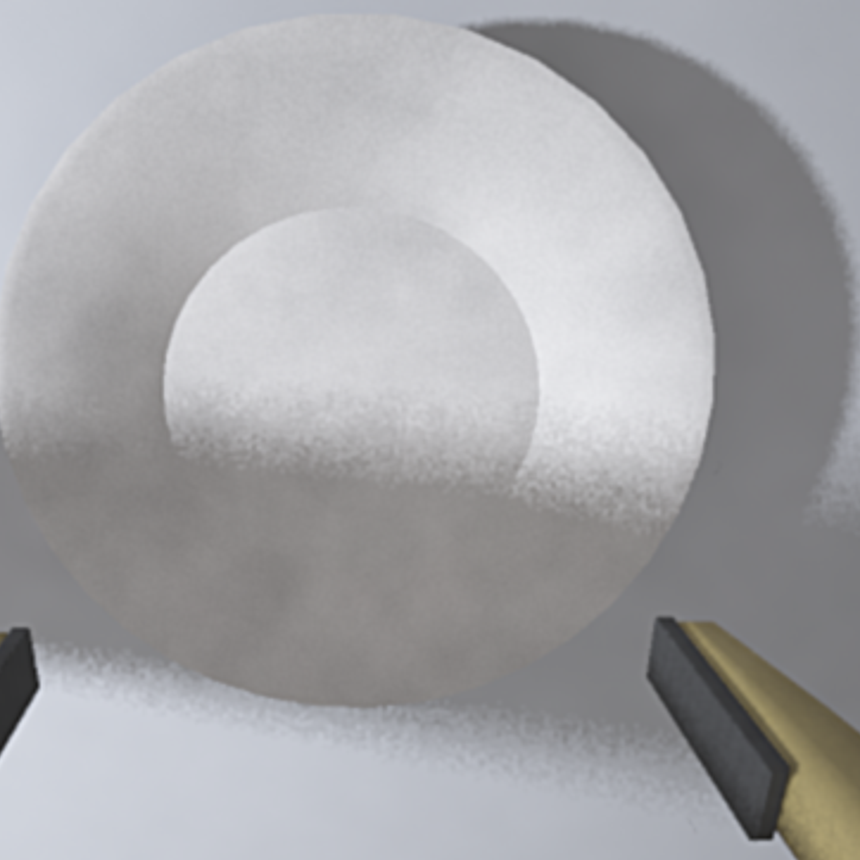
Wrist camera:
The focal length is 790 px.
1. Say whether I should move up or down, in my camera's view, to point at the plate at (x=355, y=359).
up
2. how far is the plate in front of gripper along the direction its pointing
108 mm
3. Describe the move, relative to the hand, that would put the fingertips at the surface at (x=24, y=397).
75 mm left, 8 mm up, 99 mm forward
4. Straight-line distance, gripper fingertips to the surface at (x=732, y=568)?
164 mm
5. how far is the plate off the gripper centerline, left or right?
4 mm right
